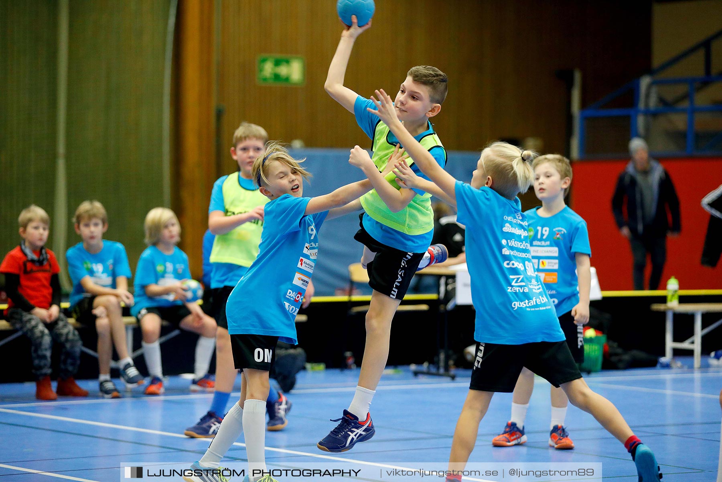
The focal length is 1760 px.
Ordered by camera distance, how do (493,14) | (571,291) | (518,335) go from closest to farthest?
(518,335) → (571,291) → (493,14)

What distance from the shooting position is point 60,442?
372 inches

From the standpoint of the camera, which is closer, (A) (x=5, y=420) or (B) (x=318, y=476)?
(B) (x=318, y=476)

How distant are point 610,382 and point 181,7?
10.9m

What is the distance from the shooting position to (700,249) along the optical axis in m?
26.5

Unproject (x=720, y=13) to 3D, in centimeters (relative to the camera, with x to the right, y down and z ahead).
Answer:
(662, -418, 3237)

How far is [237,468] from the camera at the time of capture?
318 inches

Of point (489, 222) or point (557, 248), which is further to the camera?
point (557, 248)

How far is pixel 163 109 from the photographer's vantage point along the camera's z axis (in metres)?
23.8

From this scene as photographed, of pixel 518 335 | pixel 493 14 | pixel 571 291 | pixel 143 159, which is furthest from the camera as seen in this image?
pixel 493 14

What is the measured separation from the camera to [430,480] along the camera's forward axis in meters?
7.64

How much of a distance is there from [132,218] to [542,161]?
13755 millimetres

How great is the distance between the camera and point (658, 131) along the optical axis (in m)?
27.4

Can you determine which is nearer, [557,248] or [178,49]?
[557,248]

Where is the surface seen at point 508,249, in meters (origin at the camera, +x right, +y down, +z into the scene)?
(0.60, 0.03, 7.19)

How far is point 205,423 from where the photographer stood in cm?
970

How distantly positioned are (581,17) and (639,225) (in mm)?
10147

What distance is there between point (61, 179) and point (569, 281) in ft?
43.6

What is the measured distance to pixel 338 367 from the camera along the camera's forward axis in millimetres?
17587

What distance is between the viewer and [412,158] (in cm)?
706

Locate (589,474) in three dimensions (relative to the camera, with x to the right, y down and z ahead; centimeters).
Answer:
(105, 107, 805)

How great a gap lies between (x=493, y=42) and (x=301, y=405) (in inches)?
746

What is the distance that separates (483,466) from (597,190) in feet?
64.9
